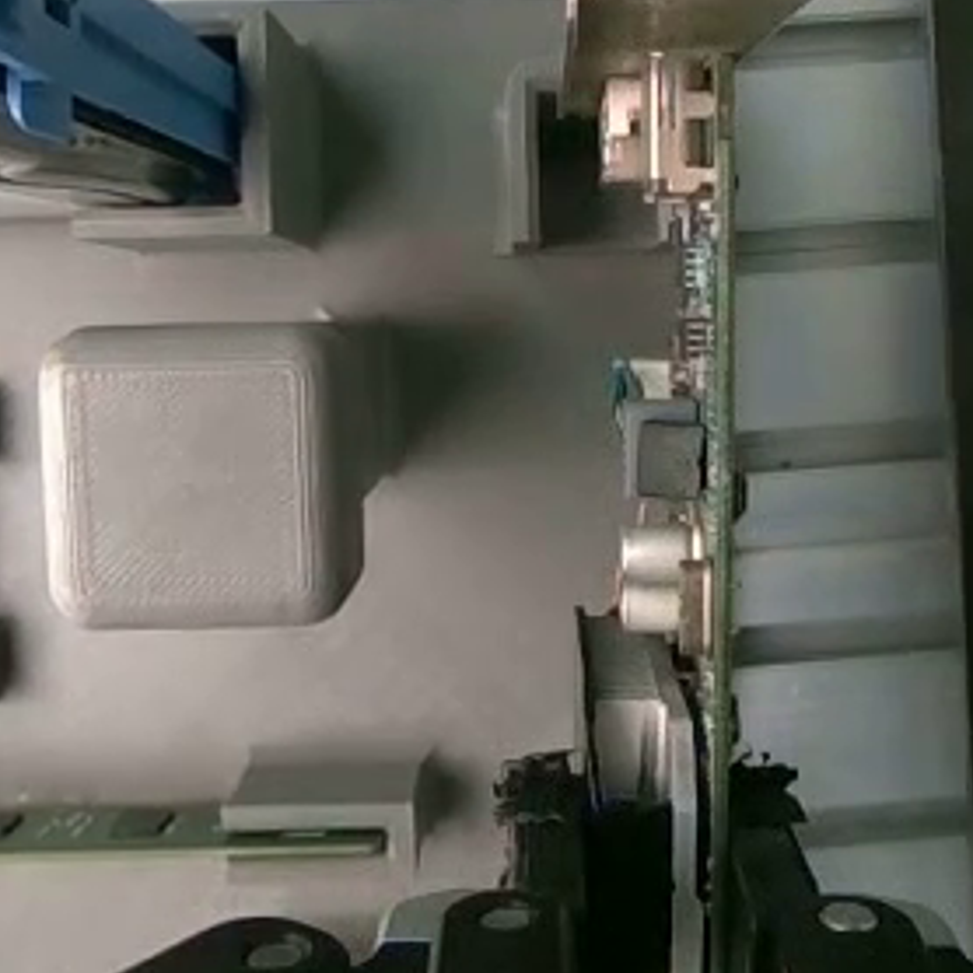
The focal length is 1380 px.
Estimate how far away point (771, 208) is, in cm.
27.2
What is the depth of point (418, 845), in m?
0.257
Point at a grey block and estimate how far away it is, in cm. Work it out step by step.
Location: (211, 460)
Opposite edges: (47, 480), (372, 473)
Span in pixels = sqrt((372 - 47)**2 + (480 - 473)**2) = 325 px
Physical span ~ 3.1 cm
Depth = focal length * physical span / span in pixels = 1380 * 3.1 / 325 = 13.2 cm
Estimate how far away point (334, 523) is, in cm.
13.2
